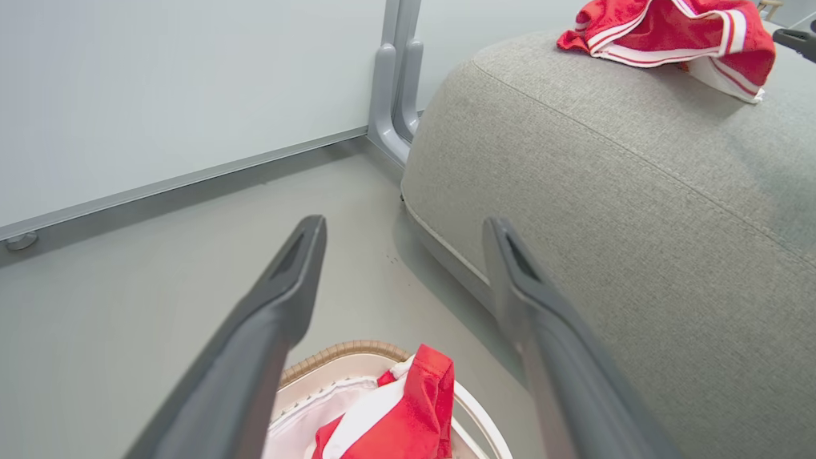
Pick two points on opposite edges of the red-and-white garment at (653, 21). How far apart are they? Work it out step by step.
True span ≈ 18.7 cm
Opposite edges: (588, 3), (774, 57)
Span in the image = √((774 - 588)² + (57 - 3)²) = 194 px
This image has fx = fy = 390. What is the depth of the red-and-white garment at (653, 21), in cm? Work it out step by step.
Depth = focal length · true span / span in the image = 390 · 18.7 / 194 = 37.6 cm
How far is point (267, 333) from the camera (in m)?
0.072
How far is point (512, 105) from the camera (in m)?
0.400
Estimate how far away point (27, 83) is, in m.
0.399
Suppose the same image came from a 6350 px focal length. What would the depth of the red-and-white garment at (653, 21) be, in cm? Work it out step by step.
Depth = focal length · true span / span in the image = 6350 · 18.7 / 194 = 612.1 cm
